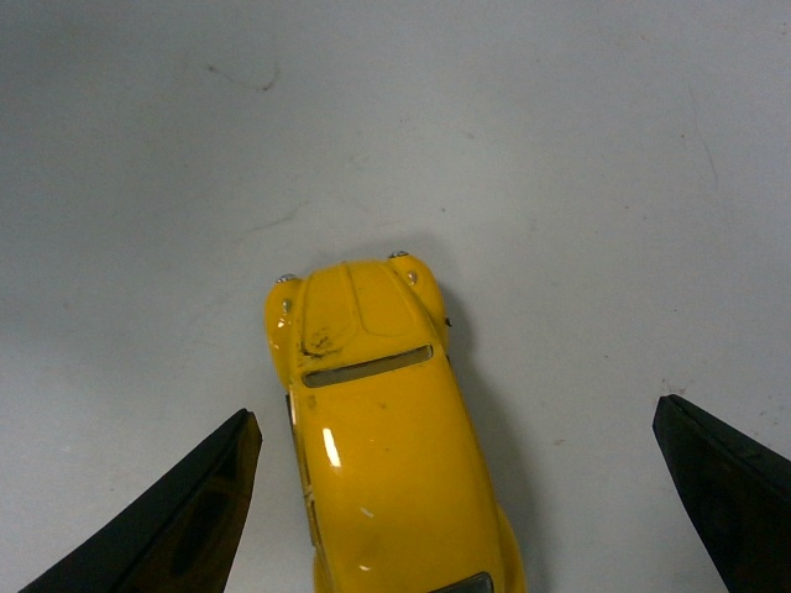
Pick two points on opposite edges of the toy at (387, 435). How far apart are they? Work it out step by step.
Physical size ≈ 3.9 cm
Opposite edges: (297, 453), (469, 420)
Size in the image = √((469 - 297)² + (453 - 420)²) = 175 px
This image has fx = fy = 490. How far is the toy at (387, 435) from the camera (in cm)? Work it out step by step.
Depth = focal length × physical size / size in the image = 490 × 3.9 / 175 = 10.9 cm
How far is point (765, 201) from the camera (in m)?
0.189
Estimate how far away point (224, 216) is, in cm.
16.3
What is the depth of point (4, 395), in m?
0.138
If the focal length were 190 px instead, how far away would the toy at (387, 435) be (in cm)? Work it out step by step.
Depth = focal length × physical size / size in the image = 190 × 3.9 / 175 = 4.2 cm
